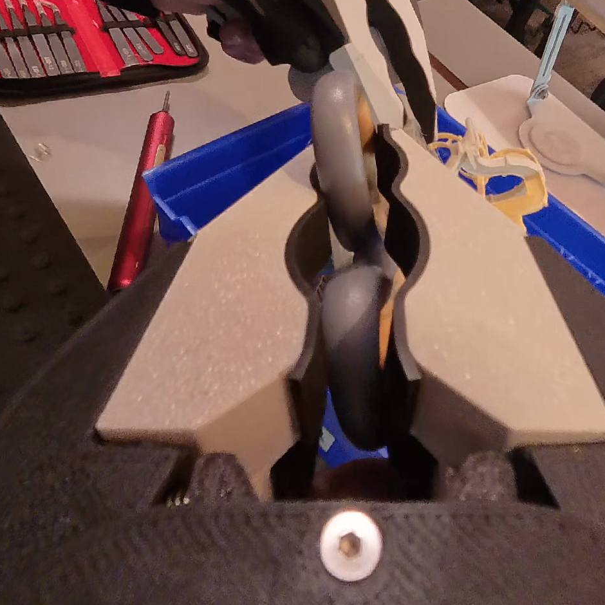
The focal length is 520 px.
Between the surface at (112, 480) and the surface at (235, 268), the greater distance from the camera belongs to the surface at (235, 268).
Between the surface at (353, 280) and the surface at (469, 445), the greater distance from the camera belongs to the surface at (353, 280).
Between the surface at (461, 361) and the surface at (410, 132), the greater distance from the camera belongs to the surface at (410, 132).
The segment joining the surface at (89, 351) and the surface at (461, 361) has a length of 5 centimetres.
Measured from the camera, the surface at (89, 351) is 8 centimetres away.
